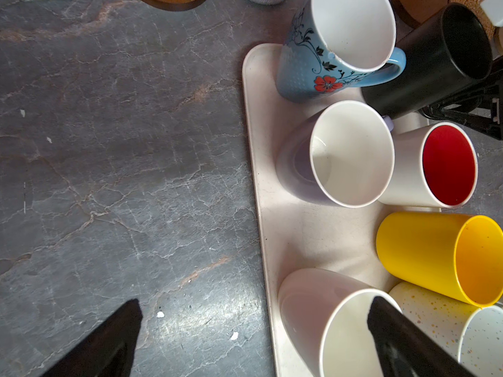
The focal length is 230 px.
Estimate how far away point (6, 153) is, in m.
0.197
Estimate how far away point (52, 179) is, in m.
0.206
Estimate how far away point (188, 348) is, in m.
0.231
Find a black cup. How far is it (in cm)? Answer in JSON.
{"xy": [414, 91], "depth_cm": 25.1}
